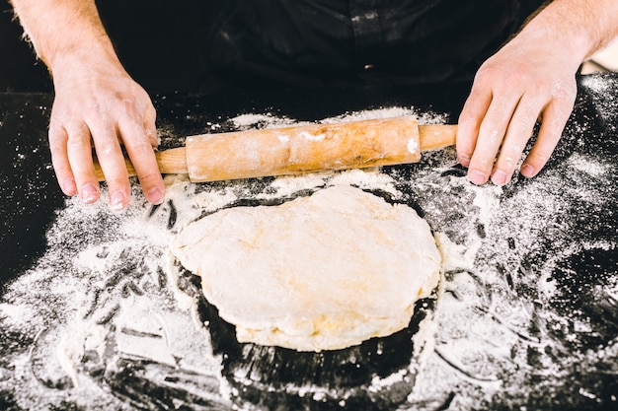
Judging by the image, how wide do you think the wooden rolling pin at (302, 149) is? 5.5 cm.
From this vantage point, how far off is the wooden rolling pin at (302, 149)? 93.9 cm.
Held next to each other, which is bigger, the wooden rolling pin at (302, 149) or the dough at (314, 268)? The wooden rolling pin.
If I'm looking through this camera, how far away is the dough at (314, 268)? 85.5 cm.
